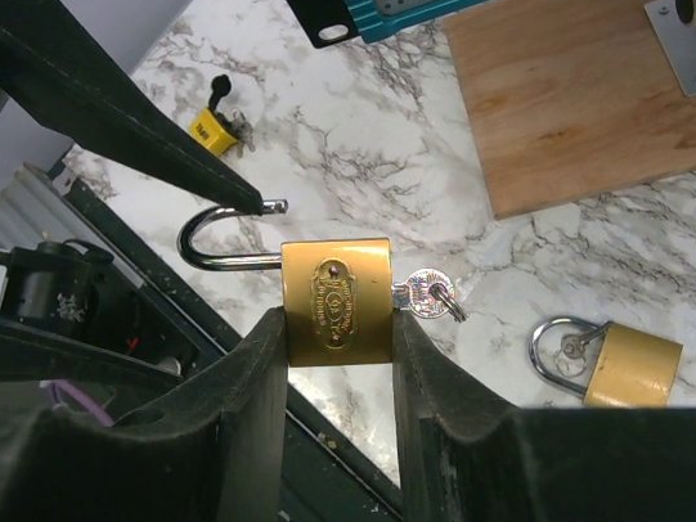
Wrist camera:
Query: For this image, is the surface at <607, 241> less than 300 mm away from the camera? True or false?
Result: false
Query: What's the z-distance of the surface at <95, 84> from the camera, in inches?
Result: I'd estimate 4.8 in.
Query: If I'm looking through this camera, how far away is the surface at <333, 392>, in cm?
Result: The surface at <333, 392> sits about 44.3 cm away.
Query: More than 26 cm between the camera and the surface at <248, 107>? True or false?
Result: true
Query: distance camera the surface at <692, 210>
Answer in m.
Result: I'd say 0.385 m.
